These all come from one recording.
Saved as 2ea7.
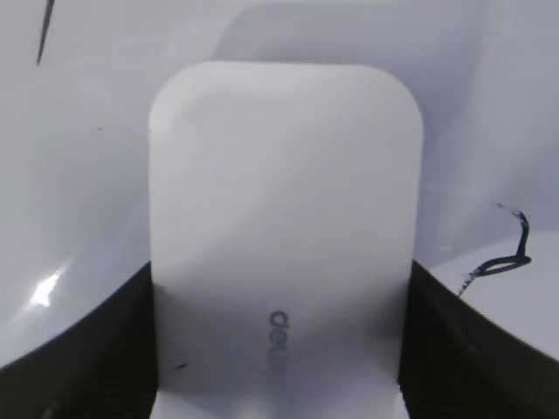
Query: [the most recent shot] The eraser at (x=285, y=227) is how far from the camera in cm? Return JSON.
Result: {"estimate_cm": 9.7}
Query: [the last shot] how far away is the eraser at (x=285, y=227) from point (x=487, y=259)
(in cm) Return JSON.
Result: {"estimate_cm": 8.4}
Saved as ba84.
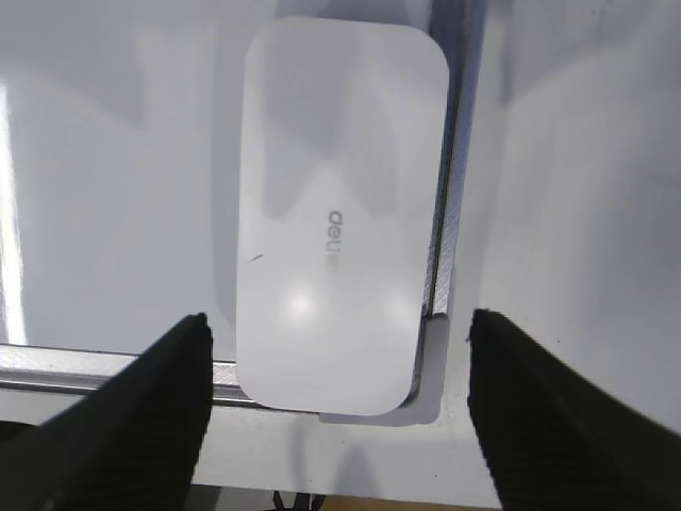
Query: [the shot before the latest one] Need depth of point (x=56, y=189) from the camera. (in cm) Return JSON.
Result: {"estimate_cm": 13.9}
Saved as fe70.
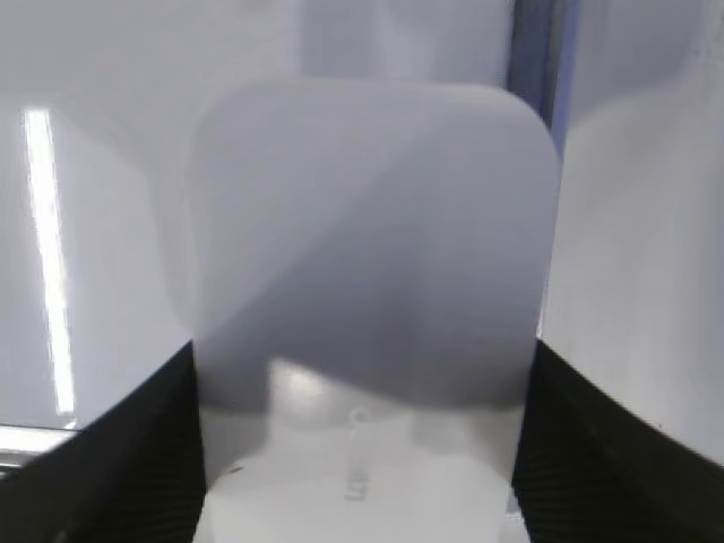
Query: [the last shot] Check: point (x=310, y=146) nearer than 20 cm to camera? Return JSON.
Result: {"estimate": true}
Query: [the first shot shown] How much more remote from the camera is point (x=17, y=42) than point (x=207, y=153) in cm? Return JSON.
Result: {"estimate_cm": 3.3}
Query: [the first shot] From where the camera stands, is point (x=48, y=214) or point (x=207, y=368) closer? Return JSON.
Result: {"estimate": "point (x=207, y=368)"}
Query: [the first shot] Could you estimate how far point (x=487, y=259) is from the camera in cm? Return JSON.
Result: {"estimate_cm": 14.4}
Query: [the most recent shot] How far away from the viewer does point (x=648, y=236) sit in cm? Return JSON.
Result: {"estimate_cm": 18.2}
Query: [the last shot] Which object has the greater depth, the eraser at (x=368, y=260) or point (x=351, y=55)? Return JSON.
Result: {"estimate": "point (x=351, y=55)"}
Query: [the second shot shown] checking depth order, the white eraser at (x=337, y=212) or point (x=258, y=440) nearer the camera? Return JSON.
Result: {"estimate": "white eraser at (x=337, y=212)"}
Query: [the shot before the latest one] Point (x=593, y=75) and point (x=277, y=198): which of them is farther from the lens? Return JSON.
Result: {"estimate": "point (x=593, y=75)"}
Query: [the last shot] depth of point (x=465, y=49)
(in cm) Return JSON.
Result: {"estimate_cm": 16.6}
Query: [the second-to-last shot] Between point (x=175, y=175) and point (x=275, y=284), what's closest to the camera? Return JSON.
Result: {"estimate": "point (x=275, y=284)"}
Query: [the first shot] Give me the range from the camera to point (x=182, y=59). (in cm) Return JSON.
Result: {"estimate_cm": 12.8}
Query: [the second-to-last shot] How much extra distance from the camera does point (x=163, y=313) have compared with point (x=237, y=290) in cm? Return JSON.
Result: {"estimate_cm": 4.5}
